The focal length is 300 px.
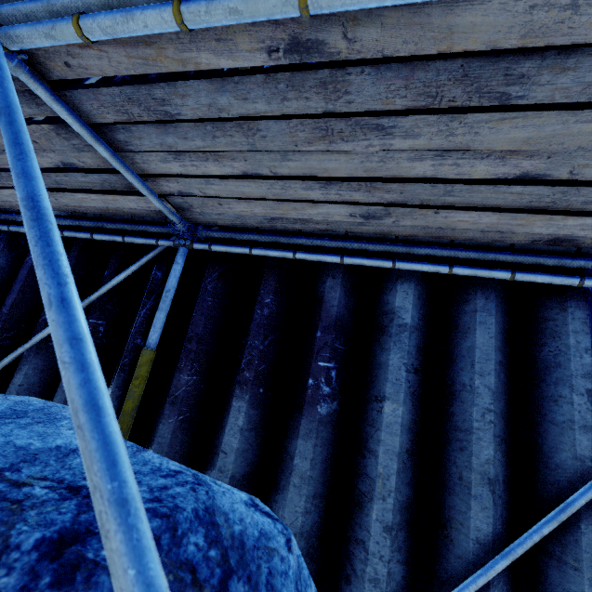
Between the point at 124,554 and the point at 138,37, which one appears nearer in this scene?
the point at 124,554

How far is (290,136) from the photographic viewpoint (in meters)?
1.35

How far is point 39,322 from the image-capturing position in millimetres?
2648

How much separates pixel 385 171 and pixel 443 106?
0.39m

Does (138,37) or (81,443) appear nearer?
(81,443)

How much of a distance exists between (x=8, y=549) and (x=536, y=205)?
2.07m

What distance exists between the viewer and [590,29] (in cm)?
79

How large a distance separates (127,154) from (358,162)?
1303 mm

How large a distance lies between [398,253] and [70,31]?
78.3 inches

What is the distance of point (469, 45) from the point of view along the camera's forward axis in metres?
0.88

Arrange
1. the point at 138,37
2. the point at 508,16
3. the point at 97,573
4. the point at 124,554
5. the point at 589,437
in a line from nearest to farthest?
the point at 124,554 < the point at 97,573 < the point at 508,16 < the point at 138,37 < the point at 589,437

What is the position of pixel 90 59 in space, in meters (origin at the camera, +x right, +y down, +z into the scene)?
(-0.81, -0.93, 1.17)

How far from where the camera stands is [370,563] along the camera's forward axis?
5.37 feet

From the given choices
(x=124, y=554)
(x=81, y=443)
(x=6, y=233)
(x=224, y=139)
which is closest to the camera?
(x=124, y=554)

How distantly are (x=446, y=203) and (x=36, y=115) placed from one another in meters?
2.23

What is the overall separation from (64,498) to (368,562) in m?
1.74

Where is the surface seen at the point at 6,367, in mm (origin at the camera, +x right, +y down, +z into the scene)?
(-2634, 651, 2709)

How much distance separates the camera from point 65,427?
908mm

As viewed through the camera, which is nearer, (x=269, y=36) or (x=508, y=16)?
(x=508, y=16)

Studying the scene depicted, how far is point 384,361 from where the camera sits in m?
1.98

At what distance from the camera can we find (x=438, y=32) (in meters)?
0.86

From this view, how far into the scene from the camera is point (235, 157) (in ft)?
5.09

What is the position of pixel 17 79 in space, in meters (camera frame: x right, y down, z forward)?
(-1.24, -0.97, 1.32)
